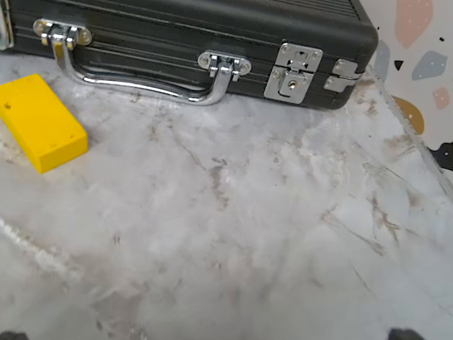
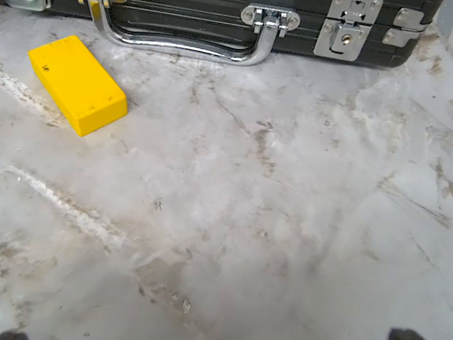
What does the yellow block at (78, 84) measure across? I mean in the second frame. That'd be about 0.031m.
